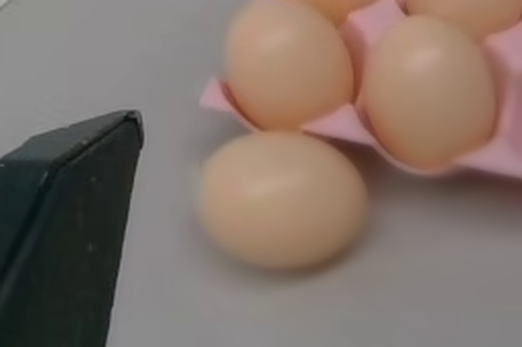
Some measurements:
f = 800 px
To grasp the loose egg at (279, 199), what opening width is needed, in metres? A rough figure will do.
0.05 m

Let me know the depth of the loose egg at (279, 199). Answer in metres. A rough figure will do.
0.21 m

